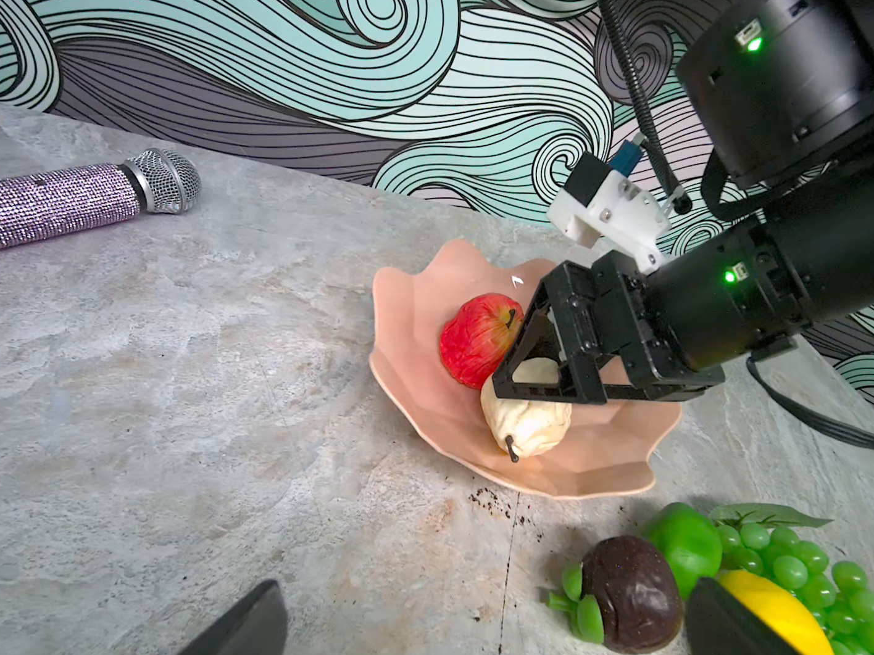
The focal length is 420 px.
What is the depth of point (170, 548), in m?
0.216
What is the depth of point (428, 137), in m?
0.557
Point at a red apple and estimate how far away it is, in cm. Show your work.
Position in the image: (479, 333)
Opposite edges: (451, 375), (505, 296)
Apparent size = √((505 − 451)² + (375 − 296)²) = 96 px
Actual size ≈ 7.1 cm
Depth = focal length × actual size / apparent size = 420 × 7.1 / 96 = 31.1 cm
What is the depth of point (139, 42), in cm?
43.0
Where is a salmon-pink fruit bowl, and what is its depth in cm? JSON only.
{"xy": [595, 464], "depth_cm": 30.8}
